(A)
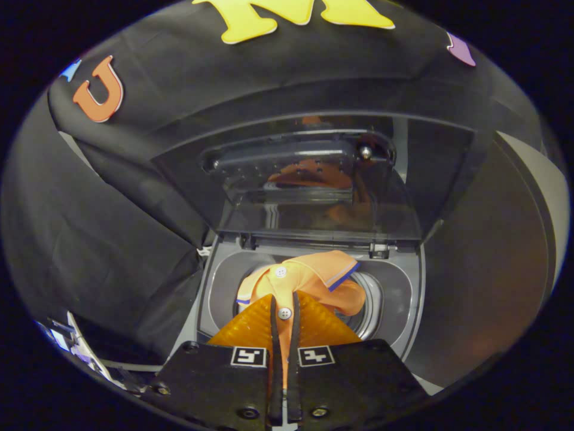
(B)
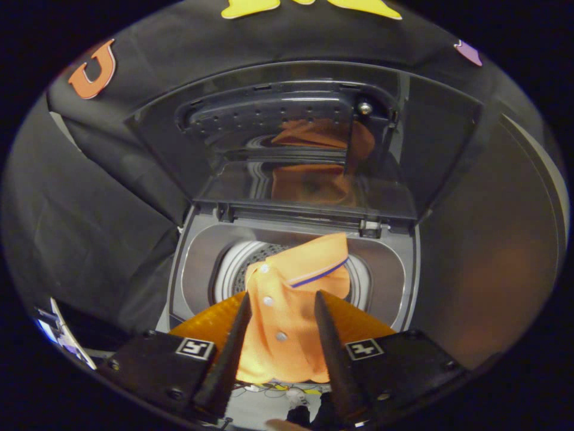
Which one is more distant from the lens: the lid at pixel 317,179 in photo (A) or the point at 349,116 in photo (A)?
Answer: the lid at pixel 317,179 in photo (A)
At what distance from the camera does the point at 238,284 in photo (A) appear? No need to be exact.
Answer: about 36 cm
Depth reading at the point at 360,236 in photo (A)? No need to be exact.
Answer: about 25 cm
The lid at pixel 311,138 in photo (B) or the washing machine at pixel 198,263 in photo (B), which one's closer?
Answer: the lid
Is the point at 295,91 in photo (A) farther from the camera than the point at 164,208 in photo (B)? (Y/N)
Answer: N
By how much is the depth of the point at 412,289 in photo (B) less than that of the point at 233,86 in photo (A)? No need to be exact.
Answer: 15 cm
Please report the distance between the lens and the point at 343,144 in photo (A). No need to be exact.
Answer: about 14 cm
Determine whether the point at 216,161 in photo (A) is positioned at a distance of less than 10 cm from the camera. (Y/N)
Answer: N
